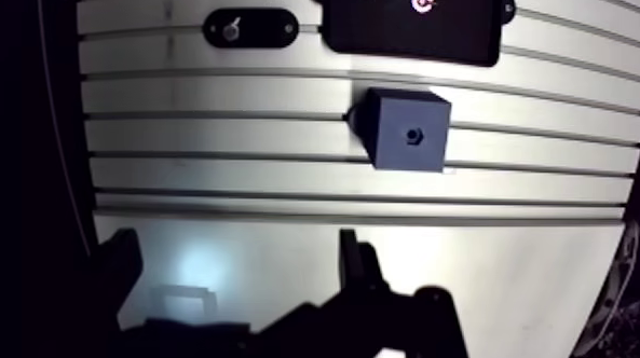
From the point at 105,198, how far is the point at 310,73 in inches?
12.23

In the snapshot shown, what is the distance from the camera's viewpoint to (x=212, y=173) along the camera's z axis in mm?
488

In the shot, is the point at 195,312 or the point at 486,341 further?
the point at 486,341

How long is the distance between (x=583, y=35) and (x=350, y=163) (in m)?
0.36

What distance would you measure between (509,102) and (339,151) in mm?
222

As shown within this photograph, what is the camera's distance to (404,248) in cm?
52.5

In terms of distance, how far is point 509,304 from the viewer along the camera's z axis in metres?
0.57

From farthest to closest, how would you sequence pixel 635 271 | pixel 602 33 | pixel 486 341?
pixel 635 271 → pixel 486 341 → pixel 602 33

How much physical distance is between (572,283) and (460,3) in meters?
0.46

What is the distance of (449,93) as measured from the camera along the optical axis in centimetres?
46.2

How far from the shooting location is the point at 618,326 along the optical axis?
1.66 m

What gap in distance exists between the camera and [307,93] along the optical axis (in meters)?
0.46

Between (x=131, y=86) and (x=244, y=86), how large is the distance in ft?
0.45

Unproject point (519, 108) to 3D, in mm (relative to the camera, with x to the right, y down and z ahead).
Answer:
(250, -90, 470)

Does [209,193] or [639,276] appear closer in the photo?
[209,193]

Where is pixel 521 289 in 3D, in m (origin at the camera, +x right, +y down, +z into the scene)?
(0.308, 0.166, 0.560)

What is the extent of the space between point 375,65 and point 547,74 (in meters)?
0.23

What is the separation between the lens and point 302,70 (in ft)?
1.49

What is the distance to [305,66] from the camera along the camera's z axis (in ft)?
1.46

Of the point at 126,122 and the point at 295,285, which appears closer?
the point at 126,122

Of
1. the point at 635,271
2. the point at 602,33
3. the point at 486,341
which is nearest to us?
the point at 602,33

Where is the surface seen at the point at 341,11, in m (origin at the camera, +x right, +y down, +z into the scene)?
(0.024, -0.182, 0.423)

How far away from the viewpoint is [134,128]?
1.519 feet
